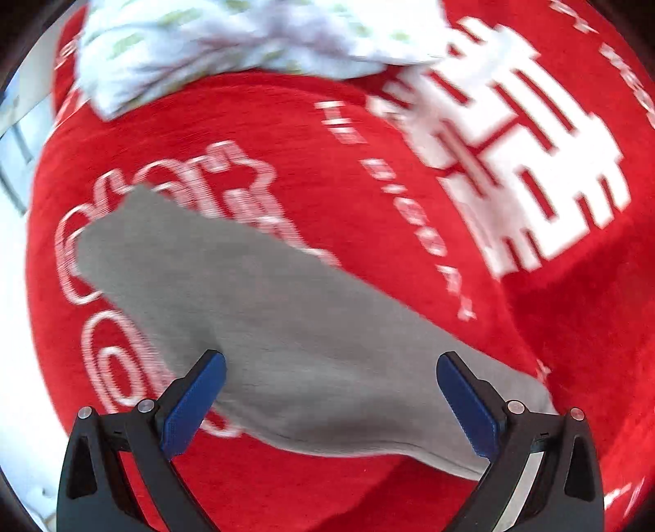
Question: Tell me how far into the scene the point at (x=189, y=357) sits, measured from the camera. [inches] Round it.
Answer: ~5 inches

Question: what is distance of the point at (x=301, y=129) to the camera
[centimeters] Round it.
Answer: ~24 centimeters

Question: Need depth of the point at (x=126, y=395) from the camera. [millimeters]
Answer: ~102 millimeters

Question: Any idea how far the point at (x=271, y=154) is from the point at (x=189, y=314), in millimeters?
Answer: ~161 millimeters

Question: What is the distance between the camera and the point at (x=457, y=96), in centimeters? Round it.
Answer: ~26 centimeters

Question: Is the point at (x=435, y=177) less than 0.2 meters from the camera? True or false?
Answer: False

